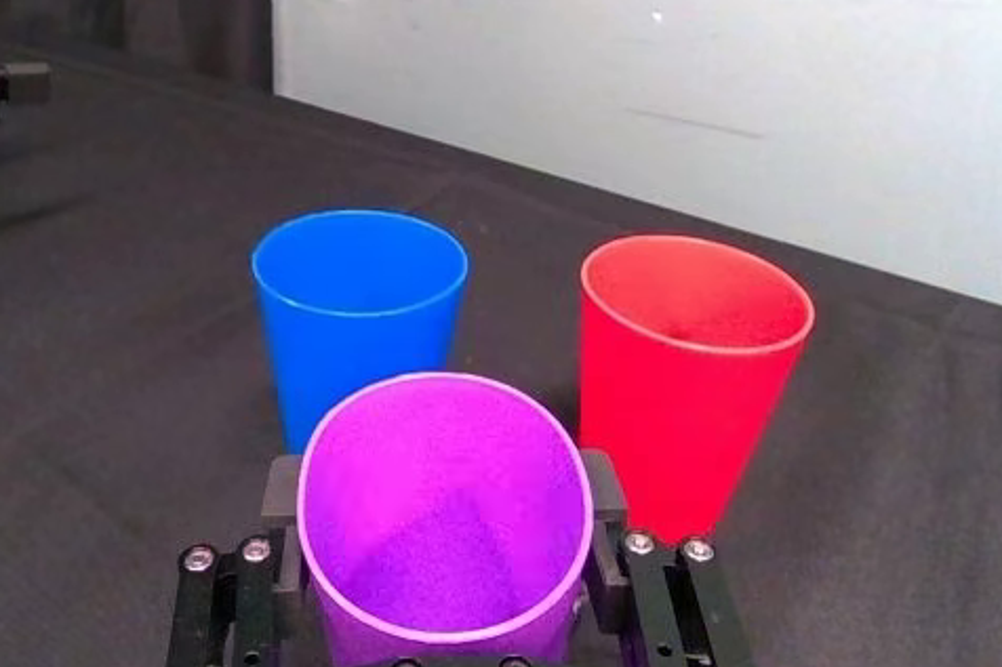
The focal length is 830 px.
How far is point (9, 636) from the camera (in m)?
0.222
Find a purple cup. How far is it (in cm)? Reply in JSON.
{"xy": [447, 508], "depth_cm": 18.9}
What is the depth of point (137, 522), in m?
0.259
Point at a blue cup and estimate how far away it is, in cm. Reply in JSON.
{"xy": [358, 287], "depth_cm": 28.4}
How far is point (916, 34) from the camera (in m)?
0.620
